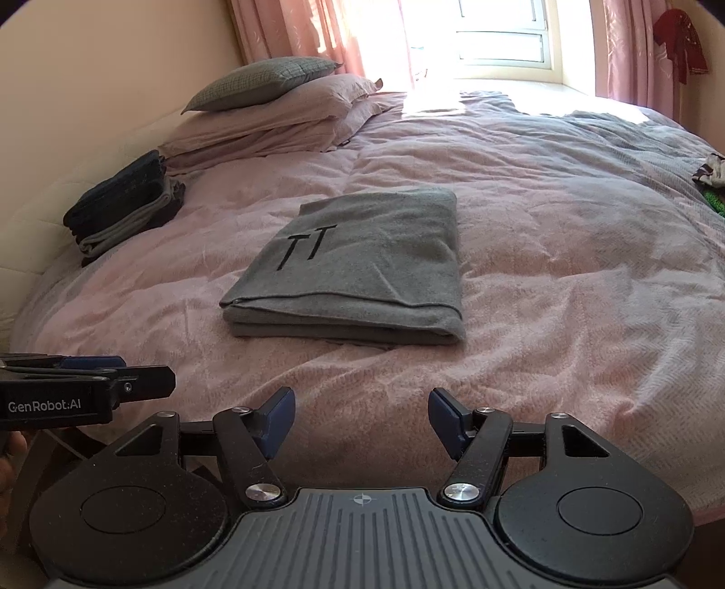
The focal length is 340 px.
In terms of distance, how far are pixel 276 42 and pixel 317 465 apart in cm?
232.5

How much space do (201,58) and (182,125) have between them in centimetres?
100.2

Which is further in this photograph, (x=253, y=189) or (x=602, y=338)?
(x=253, y=189)

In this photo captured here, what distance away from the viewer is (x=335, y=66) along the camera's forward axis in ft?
3.297

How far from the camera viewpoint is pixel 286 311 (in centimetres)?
29.2

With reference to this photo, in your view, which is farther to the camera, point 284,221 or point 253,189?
point 253,189

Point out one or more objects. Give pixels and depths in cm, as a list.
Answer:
- pink bedspread (566, 281): 30.6 cm
- pillows (272, 109): 84.1 cm

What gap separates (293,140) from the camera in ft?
2.790

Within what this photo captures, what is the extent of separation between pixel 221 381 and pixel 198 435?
8.19 inches

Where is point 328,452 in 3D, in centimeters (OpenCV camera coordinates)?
(-2.5, 9.5, 22.0)

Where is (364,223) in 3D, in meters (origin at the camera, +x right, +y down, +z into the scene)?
(-0.001, -0.103, 0.375)

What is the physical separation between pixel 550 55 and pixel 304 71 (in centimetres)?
233.6

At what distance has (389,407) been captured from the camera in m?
0.220

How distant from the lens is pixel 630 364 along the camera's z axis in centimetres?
21.3

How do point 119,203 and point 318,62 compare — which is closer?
point 119,203

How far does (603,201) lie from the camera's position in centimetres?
37.7

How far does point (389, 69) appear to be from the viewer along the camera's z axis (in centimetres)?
163.2

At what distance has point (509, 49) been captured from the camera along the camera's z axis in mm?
1930
